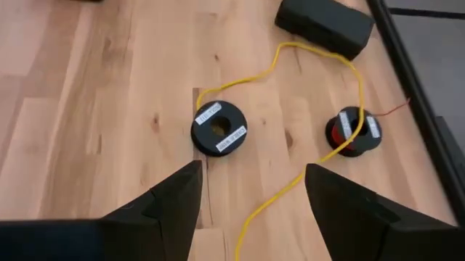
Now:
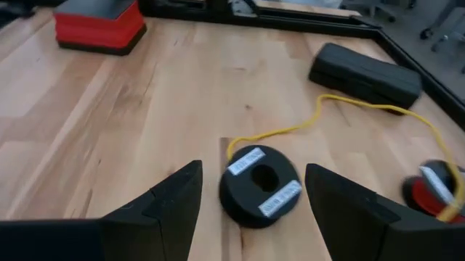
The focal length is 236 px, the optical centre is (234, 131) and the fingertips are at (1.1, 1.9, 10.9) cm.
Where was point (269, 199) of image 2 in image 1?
[223, 140]
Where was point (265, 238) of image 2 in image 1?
[222, 162]
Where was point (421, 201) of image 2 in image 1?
[335, 138]
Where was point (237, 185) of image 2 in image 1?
[201, 132]
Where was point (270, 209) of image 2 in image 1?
[223, 147]
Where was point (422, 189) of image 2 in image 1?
[336, 129]
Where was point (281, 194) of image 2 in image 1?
[232, 136]
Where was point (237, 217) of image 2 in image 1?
[202, 150]
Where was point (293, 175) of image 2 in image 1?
[242, 122]
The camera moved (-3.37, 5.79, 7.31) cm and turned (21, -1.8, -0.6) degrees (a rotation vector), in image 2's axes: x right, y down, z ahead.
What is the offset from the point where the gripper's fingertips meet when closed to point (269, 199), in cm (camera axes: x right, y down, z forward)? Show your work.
Match in image 1: (223, 140)
Lens distortion: small
With the camera's turn undone = (223, 140) rotated by (-21, 1.8, 0.6) degrees = (229, 232)
Parallax in x = 229 − 269 = -40 px
Pixels from centre = 229 − 234 = -5 px
Depth = (focal length × move right − pixels from centre × move ahead) / parallax = (236 × (-3.37) − (-5) × 7.31) / (-40) = (-795.32 − (-36.55)) / (-40) = -758.77 / (-40) = 19.0 cm
Right of the camera = (x − centre x) × depth / focal length = (269 − 234) × 19.0 / 236 = 2.8 cm
Down from the camera = (y − centre y) × depth / focal length = (199 − 131) × 19.0 / 236 = 5.5 cm
Offset = (right, down, depth) − fingertips = (2.8, 5.5, 19.0) − (1.1, 1.9, 10.9) = (1.7, 3.6, 8.1) cm
Would closing now pinch that exact spot? no
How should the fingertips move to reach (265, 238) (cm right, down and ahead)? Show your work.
Match in image 1: (222, 162)
Lens distortion: small
With the camera's turn undone = (222, 162) rotated by (-21, 1.8, 0.6) degrees = (228, 259)
Parallax in x = 228 − 265 = -37 px
Pixels from centre = 228 − 234 = -6 px
Depth = (focal length × move right − pixels from centre × move ahead) / parallax = (236 × (-3.37) − (-6) × 7.31) / (-37) = (-795.32 − (-43.86)) / (-37) = -751.46 / (-37) = 20.3 cm
Right of the camera = (x − centre x) × depth / focal length = (265 − 234) × 20.3 / 236 = 2.7 cm
Down from the camera = (y − centre y) × depth / focal length = (238 − 131) × 20.3 / 236 = 9.2 cm
Offset = (right, down, depth) − fingertips = (2.7, 9.2, 20.3) − (1.1, 1.9, 10.9) = (1.6, 7.3, 9.4) cm
Would closing now pinch that exact spot? no
